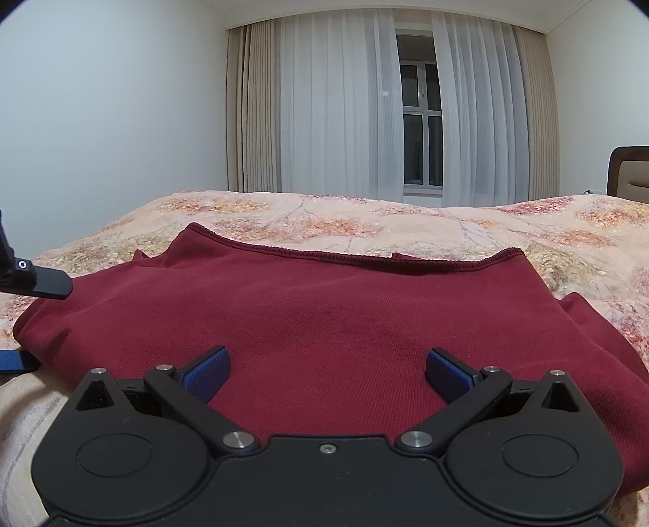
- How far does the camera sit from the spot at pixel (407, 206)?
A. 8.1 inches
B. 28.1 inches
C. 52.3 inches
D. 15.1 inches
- B
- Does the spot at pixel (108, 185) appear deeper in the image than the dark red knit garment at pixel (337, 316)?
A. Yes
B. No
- A
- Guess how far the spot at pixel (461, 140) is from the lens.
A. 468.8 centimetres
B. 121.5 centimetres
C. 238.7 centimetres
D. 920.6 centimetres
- C
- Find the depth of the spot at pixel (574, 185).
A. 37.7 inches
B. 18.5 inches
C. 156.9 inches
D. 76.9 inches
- D
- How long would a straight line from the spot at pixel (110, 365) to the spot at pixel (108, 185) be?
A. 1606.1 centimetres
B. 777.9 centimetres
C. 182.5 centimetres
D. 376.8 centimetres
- C
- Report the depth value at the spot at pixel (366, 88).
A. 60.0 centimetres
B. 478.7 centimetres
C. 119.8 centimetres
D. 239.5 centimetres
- D
